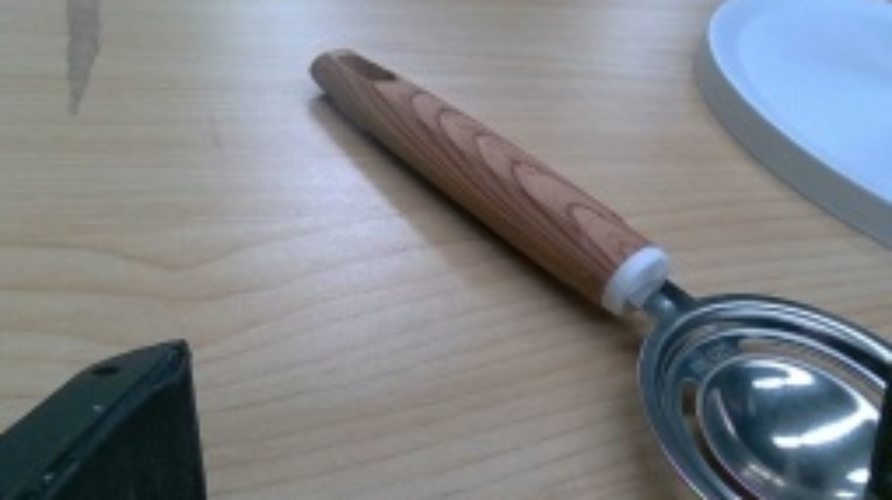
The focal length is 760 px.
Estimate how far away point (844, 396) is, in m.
0.158
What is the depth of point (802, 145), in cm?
23.6
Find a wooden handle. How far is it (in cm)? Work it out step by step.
Position in the image: (505, 187)
Opposite edges: (463, 206), (507, 143)
Apparent size = sqrt((507 - 463)^2 + (206 - 143)^2) = 77 px
Physical size: about 1.9 cm
Depth = focal length * physical size / apparent size = 760 * 1.9 / 77 = 18.8 cm
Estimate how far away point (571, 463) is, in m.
0.149
